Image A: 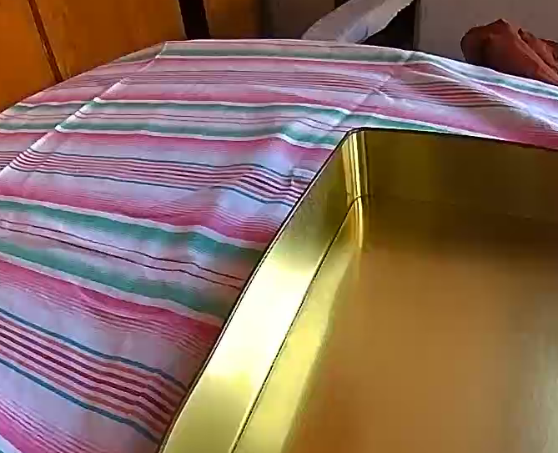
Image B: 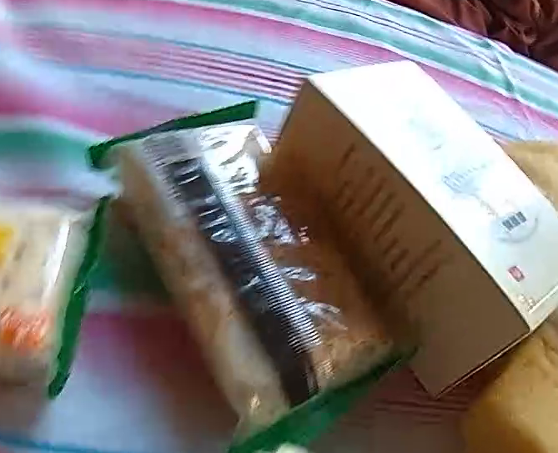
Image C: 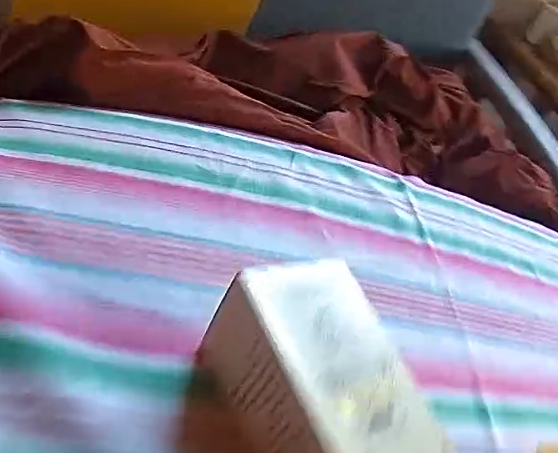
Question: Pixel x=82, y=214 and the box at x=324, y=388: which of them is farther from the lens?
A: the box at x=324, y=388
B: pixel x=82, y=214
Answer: B

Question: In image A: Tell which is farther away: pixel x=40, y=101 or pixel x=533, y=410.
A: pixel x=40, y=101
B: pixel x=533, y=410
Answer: A

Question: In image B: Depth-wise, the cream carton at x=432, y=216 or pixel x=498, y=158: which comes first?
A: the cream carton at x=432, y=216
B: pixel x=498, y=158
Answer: A

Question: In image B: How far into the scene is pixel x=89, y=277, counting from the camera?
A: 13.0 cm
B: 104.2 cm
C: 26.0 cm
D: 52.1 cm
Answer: A

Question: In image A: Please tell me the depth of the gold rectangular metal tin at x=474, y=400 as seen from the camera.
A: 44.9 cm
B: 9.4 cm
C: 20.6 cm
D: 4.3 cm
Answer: C

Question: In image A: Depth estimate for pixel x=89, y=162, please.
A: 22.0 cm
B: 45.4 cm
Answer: B

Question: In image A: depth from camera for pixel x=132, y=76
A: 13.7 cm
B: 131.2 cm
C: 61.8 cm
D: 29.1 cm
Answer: C

